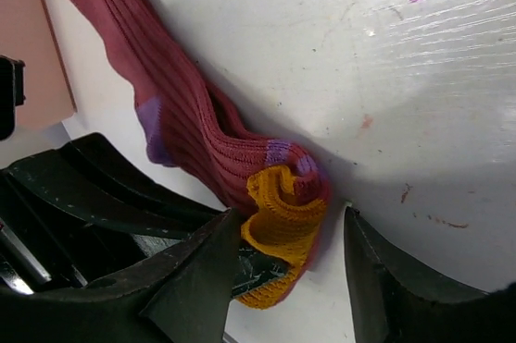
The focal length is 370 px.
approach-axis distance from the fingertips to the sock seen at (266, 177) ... 1.1 cm
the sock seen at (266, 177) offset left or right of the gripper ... 1.0 cm to the left
